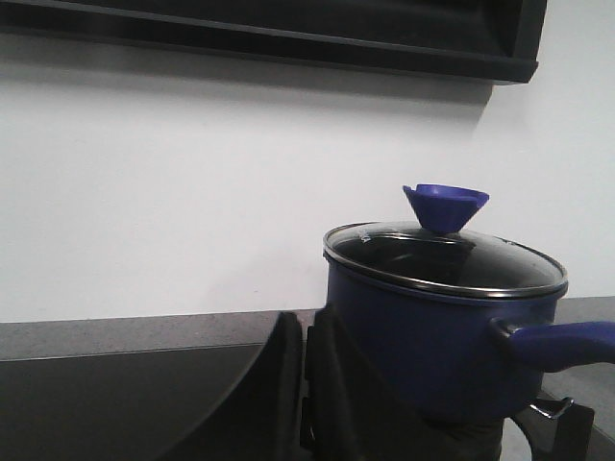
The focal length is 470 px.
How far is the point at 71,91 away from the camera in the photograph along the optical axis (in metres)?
0.49

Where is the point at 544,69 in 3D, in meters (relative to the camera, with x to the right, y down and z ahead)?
(0.314, -0.189, 0.636)

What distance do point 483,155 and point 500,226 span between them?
0.10 metres

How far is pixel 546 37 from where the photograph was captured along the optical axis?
627 millimetres

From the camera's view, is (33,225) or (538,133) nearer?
(33,225)

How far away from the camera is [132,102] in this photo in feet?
1.66

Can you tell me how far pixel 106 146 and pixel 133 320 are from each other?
0.20m

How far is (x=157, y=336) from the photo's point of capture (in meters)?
0.52

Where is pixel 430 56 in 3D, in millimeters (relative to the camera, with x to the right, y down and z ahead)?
(132, -168, 516)

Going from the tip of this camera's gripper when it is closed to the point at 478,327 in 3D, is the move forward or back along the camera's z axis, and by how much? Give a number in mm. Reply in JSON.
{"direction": "forward", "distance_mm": 155}

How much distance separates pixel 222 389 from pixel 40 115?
327mm

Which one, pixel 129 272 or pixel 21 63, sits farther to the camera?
pixel 129 272

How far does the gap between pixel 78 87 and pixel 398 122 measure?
14.36 inches

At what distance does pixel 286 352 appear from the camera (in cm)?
9.0

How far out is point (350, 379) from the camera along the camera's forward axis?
0.08 metres

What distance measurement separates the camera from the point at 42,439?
0.35m

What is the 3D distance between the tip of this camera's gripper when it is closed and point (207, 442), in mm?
55

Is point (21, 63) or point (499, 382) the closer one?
point (499, 382)

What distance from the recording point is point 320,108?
56.4 centimetres

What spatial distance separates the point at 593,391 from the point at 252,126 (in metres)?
0.44

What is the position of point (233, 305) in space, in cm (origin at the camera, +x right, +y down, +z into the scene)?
(-9.4, 11.8, 59.1)

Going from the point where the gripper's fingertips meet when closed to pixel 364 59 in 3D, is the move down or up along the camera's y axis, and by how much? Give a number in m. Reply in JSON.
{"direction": "up", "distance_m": 0.193}

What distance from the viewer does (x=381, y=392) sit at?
79 mm

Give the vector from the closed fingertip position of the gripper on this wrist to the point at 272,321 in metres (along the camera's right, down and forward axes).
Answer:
(-0.043, 0.100, 0.459)

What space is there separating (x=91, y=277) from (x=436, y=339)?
1.337 ft

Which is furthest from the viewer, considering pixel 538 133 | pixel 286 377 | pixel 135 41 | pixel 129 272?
pixel 538 133

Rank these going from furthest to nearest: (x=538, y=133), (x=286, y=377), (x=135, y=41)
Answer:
(x=538, y=133)
(x=135, y=41)
(x=286, y=377)
